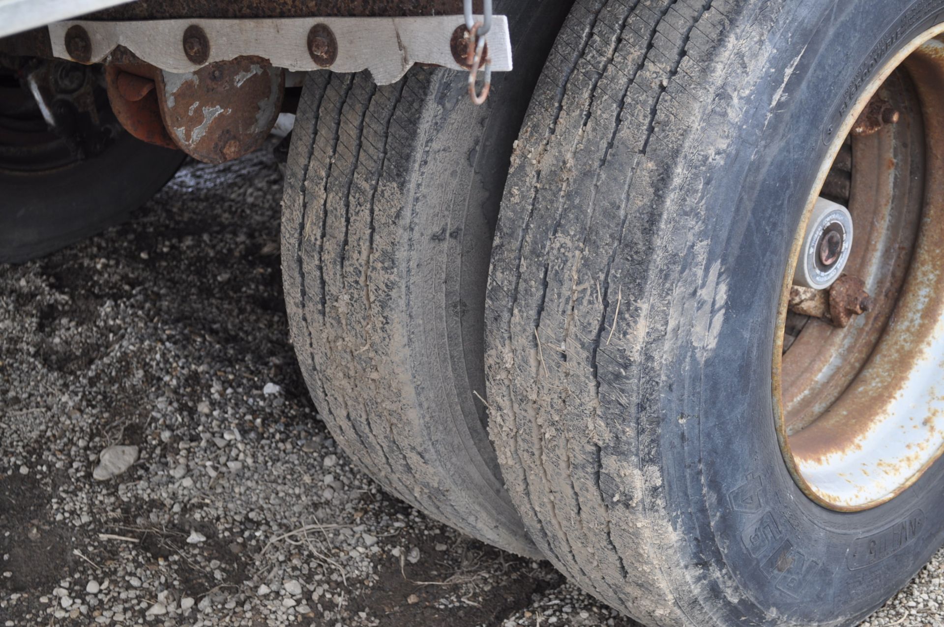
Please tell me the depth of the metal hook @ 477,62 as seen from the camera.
150 centimetres.
